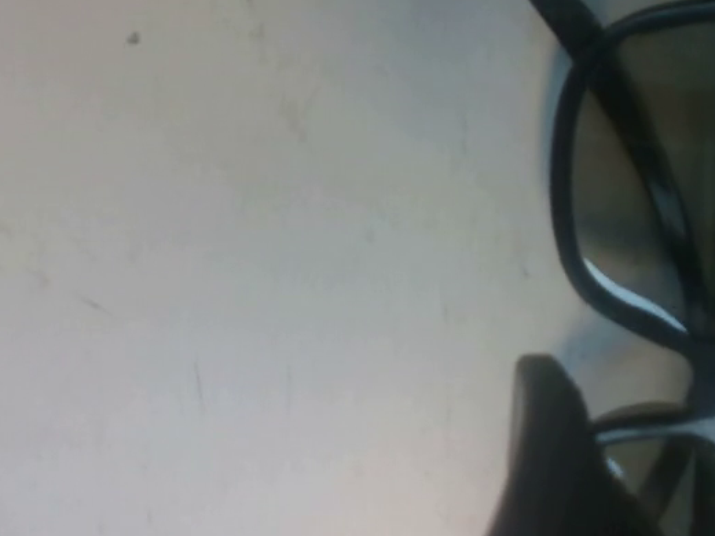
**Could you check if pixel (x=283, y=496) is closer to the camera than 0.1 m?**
no

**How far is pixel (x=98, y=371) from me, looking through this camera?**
0.191 m

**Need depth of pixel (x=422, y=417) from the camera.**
0.193 m

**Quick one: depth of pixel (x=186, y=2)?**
0.171 m

